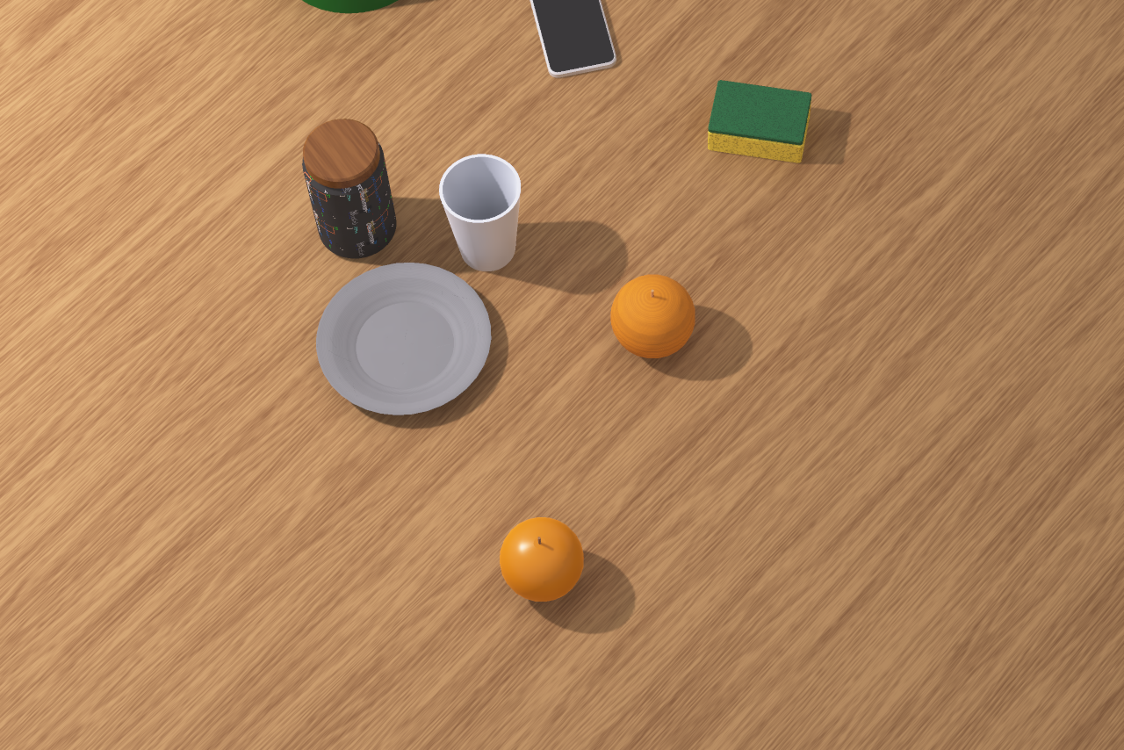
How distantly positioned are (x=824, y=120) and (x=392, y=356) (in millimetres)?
488

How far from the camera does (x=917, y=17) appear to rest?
236.3 cm

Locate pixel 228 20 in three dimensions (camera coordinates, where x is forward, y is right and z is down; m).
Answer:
(2.398, -0.340, -0.361)

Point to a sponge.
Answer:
[759,121]

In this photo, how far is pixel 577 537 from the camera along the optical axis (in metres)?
2.053

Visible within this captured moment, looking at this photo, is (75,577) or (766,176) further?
(766,176)

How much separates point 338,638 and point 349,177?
1.368ft

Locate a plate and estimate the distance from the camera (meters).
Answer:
(403, 338), 2.203 meters

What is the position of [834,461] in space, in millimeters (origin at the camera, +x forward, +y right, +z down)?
(2127, 247, 78)

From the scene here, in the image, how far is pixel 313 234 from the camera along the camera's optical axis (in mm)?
2268

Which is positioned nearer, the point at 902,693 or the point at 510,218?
the point at 902,693

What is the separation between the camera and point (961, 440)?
2131 mm

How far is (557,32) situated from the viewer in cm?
236.2

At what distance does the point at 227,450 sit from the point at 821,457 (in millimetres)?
542

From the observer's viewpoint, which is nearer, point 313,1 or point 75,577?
point 75,577

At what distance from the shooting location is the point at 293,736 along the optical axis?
2.022 metres

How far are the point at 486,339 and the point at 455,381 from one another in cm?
5.1

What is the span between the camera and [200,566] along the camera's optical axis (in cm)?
210.3

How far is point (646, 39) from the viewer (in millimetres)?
2363
